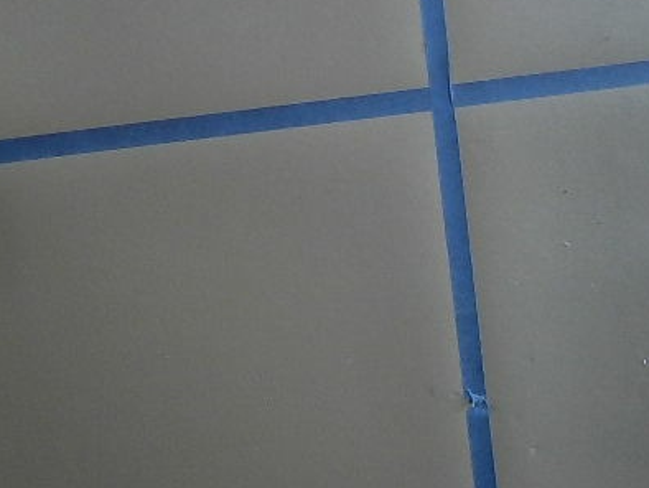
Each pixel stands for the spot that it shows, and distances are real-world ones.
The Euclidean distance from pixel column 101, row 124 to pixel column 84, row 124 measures 0.7 cm.
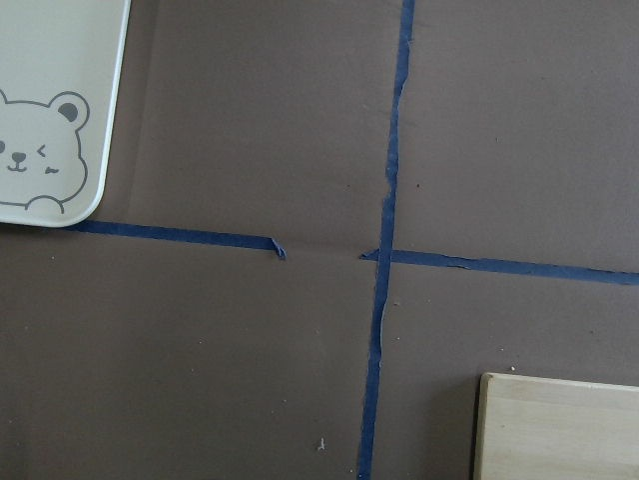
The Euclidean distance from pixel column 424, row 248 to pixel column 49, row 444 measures 32.7 cm.
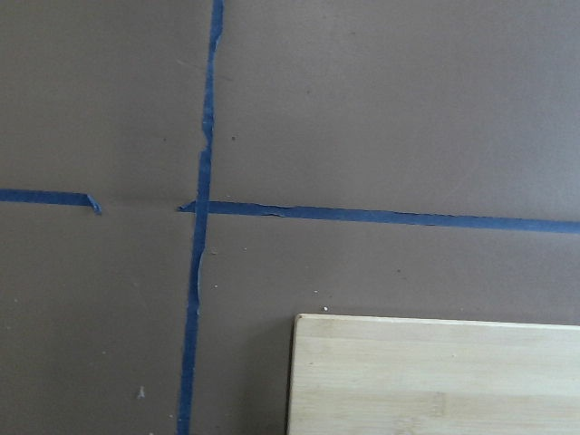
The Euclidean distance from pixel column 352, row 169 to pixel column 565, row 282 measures 21.1 cm.
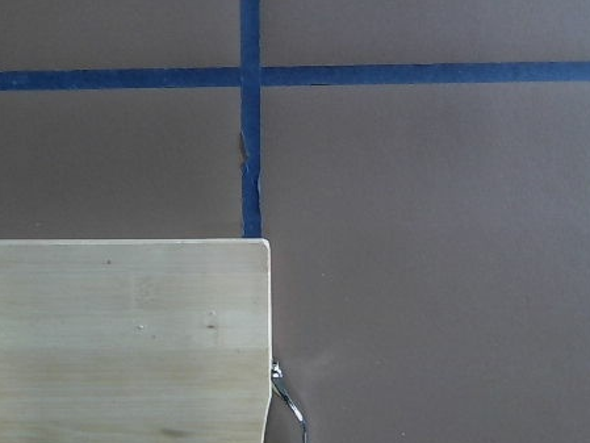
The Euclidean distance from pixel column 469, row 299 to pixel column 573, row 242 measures 6.2 cm.
